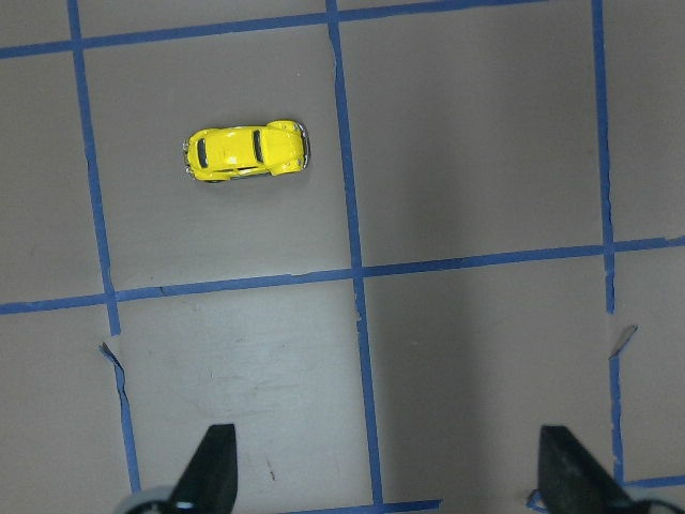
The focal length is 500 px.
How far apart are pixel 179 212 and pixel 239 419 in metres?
0.211

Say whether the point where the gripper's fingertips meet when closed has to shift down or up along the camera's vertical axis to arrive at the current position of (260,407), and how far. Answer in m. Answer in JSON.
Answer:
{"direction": "down", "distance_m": 0.089}

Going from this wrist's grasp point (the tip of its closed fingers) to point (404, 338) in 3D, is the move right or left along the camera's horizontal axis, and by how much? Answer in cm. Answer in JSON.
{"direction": "right", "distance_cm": 4.5}

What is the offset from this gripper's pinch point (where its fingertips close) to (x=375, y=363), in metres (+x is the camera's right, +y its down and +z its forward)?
(0.017, 0.045, 0.326)

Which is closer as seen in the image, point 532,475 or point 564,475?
point 564,475

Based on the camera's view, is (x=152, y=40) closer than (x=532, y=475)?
Yes

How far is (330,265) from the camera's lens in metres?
0.479

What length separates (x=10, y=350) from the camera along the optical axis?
1.600 feet

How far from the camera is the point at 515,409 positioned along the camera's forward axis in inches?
19.24

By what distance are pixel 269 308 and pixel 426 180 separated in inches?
7.69

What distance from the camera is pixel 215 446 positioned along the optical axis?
13.1 cm

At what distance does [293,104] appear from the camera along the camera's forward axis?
0.468 metres

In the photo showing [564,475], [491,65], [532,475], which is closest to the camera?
[564,475]

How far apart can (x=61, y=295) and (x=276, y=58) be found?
1.011 ft

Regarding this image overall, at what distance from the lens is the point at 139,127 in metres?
0.470

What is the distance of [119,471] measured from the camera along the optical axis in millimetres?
497

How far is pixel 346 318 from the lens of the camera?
0.483 m

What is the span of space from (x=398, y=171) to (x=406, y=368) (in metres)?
0.191

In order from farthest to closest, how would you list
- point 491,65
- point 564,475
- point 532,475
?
point 532,475 > point 491,65 > point 564,475

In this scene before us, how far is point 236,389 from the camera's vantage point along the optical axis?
1.606 ft

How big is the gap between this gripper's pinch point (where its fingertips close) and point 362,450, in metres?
0.359

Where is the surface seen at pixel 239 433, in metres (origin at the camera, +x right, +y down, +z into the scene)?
(-0.105, 0.173, 0.493)

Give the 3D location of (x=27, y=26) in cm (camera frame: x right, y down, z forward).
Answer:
(-29.8, -21.8, 46.3)

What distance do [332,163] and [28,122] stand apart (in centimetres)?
29.1

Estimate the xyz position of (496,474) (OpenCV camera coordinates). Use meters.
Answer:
(0.150, 0.215, 0.494)

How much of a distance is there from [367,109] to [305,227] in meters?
0.125

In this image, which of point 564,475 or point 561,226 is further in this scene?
point 561,226
